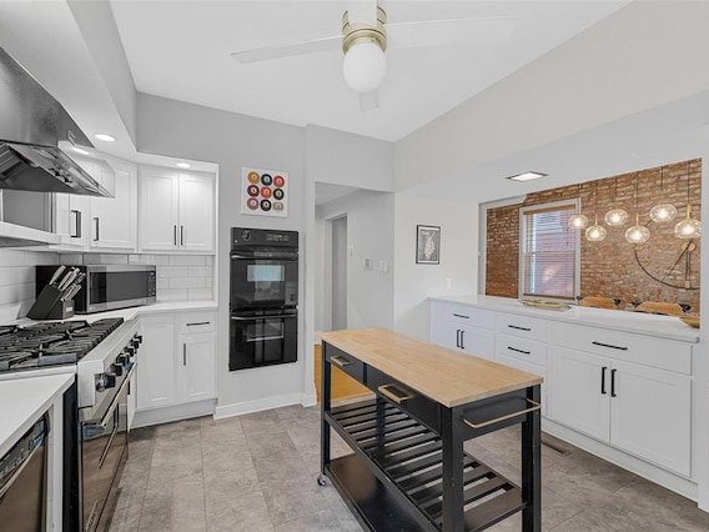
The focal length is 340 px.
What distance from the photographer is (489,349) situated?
10.8ft

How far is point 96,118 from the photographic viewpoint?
6.64 ft

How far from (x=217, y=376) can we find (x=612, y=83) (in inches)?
136

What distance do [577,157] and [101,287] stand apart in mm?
3707

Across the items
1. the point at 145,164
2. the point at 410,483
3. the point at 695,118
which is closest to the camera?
the point at 410,483

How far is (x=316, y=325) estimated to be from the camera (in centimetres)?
594

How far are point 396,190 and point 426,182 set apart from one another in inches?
19.0

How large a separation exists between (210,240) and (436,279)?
258cm

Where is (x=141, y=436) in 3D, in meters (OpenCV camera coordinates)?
(-1.68, 1.34, 2.55)

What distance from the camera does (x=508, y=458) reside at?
244 centimetres

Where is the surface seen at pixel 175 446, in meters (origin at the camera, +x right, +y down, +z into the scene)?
(-1.34, 1.35, 2.43)

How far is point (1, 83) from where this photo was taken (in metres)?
1.28

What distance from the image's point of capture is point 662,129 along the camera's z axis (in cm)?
203

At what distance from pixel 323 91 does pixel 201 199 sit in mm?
1478

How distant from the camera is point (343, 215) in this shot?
17.2 ft

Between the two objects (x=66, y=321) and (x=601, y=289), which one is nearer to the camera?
(x=66, y=321)

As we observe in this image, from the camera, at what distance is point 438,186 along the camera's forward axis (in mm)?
3512

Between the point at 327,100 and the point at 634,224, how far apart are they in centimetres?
485

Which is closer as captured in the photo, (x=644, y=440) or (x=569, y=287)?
(x=644, y=440)

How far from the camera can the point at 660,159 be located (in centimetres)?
251

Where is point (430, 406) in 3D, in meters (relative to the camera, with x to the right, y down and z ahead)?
(0.29, 0.54, 1.31)

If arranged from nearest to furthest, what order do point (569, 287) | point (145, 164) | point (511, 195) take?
point (145, 164)
point (511, 195)
point (569, 287)

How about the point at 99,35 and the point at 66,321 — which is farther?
the point at 66,321
